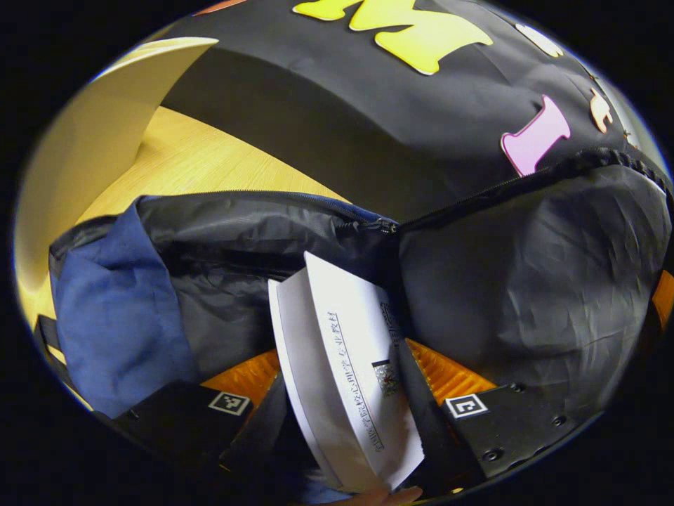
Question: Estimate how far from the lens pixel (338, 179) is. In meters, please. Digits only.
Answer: 0.425

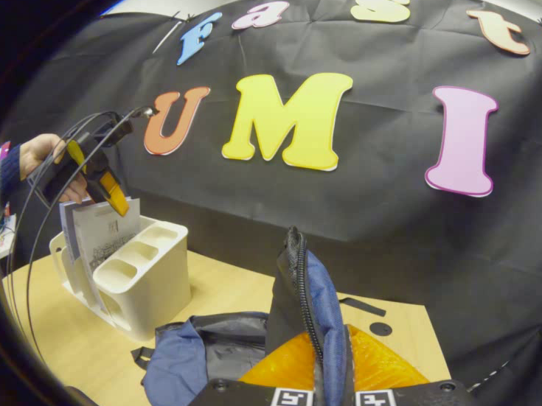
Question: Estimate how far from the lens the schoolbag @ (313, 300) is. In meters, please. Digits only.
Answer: 0.125

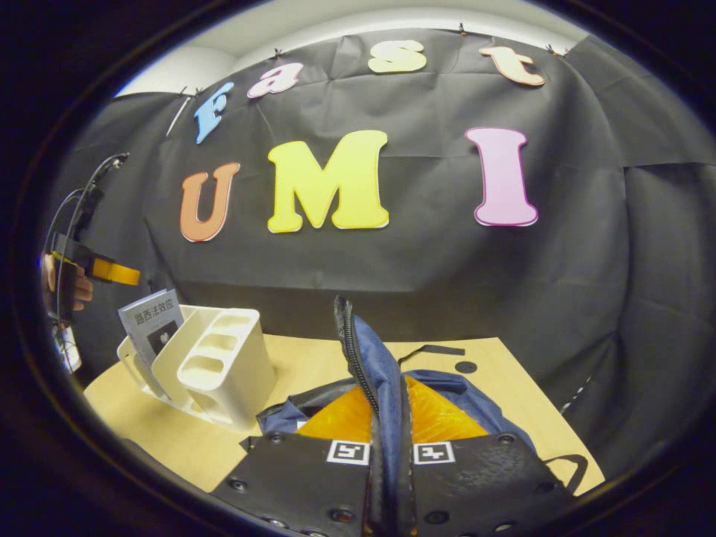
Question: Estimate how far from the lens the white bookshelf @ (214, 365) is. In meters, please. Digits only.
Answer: 0.343

